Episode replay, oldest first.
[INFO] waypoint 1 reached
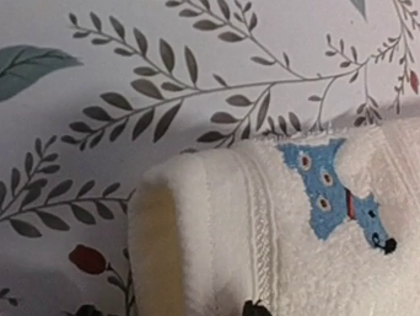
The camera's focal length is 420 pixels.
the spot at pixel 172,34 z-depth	107 millimetres.
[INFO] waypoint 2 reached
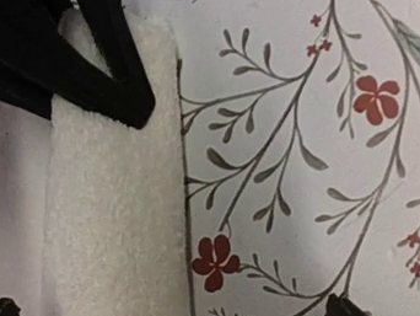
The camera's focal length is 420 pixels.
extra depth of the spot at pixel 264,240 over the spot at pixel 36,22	38 millimetres.
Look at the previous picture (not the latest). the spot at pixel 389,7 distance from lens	162 millimetres.
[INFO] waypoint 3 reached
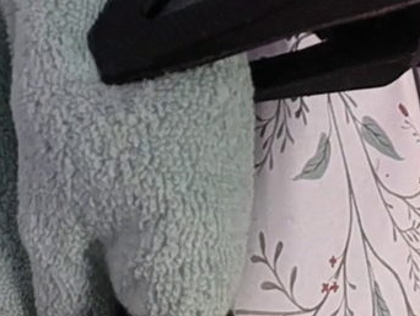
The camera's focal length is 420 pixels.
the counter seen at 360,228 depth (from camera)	171 millimetres.
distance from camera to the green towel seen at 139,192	84 millimetres.
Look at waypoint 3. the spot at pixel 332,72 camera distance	104 millimetres.
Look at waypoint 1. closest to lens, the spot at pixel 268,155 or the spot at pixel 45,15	The spot at pixel 45,15.
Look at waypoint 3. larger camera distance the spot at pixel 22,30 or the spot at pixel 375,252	The spot at pixel 375,252.
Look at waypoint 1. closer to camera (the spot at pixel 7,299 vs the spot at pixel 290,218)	The spot at pixel 7,299.
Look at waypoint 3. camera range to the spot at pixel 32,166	89 millimetres.
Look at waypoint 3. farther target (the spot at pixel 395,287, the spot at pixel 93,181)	The spot at pixel 395,287.
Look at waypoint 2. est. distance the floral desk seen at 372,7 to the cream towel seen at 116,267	117 millimetres.
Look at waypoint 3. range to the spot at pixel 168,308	79 millimetres.
